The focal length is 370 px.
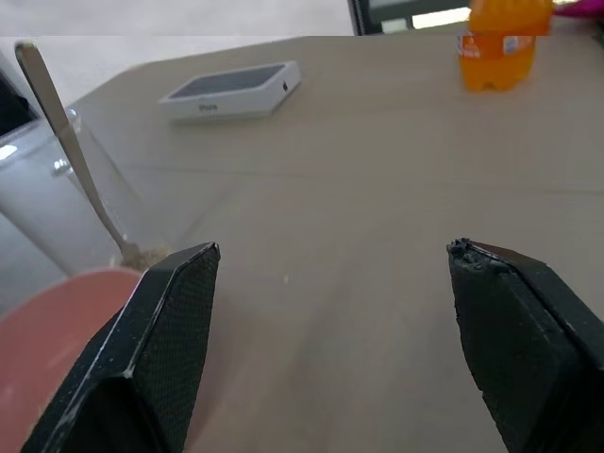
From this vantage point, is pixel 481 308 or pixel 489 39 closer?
pixel 481 308

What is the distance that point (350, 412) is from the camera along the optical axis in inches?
5.78

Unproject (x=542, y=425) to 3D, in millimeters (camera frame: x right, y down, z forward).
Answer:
(41, 34, 62)

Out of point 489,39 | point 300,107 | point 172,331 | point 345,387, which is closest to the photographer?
point 172,331

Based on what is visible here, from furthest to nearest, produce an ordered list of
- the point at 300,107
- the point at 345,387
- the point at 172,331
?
1. the point at 300,107
2. the point at 345,387
3. the point at 172,331

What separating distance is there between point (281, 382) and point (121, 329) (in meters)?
0.128

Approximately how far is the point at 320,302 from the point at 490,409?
133 mm

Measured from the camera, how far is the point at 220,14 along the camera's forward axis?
887mm

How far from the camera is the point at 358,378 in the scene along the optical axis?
0.160 metres

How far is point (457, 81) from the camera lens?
368mm

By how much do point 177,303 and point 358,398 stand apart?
10.8 cm

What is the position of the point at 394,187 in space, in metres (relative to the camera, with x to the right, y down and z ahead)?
(0.071, -0.028, 0.271)

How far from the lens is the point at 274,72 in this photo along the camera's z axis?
1.522 ft

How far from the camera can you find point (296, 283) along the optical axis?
225 mm

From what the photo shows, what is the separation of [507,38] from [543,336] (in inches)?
12.30

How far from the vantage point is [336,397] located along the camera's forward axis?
157mm

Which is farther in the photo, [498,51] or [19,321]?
[498,51]

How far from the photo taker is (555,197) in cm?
21.5

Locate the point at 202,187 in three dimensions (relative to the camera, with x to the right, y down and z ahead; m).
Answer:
(-0.092, -0.037, 0.359)

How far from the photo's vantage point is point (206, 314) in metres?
0.089

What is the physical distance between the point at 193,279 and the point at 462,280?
0.064 meters

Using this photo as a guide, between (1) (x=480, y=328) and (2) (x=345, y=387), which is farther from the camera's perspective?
(2) (x=345, y=387)

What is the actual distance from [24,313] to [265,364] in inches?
6.03
